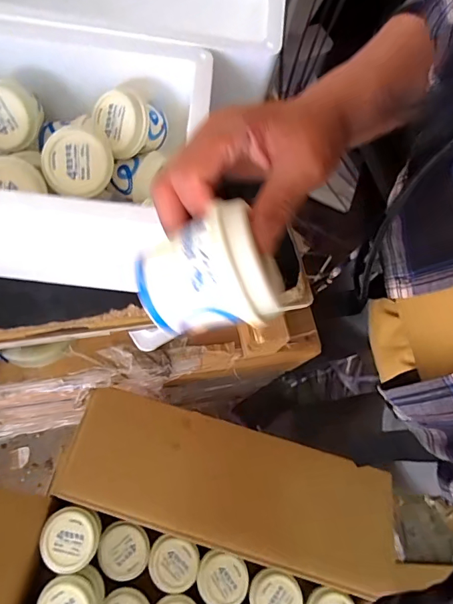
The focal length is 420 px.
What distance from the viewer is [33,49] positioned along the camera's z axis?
1.299ft

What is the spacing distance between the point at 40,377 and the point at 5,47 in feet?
1.334

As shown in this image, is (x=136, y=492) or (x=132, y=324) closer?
(x=132, y=324)

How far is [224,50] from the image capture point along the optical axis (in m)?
0.426

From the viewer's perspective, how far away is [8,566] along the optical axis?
47.5 cm

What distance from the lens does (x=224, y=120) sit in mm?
237

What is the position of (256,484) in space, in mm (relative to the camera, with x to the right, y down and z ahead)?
(28, 245, 604)

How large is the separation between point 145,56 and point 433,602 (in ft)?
1.787

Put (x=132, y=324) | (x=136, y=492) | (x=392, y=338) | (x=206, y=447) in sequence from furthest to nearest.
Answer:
(x=206, y=447), (x=136, y=492), (x=132, y=324), (x=392, y=338)

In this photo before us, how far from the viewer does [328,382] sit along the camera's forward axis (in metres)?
1.380

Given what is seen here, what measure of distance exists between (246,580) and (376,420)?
29.7 cm

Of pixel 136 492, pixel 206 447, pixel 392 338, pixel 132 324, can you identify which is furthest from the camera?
pixel 206 447

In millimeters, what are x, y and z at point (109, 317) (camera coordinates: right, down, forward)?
(-144, 15, 471)

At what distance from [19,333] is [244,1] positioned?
20.93 inches

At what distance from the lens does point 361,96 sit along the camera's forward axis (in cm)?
28.7

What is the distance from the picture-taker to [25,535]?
0.492 m

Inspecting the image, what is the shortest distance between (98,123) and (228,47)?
0.159 meters

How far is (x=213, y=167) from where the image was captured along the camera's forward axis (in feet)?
0.754

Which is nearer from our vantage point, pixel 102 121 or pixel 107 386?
pixel 102 121

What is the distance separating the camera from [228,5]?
0.559 metres

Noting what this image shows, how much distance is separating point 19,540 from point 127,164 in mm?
465

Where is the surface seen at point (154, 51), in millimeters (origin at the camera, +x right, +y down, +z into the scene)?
(-82, -266, 414)
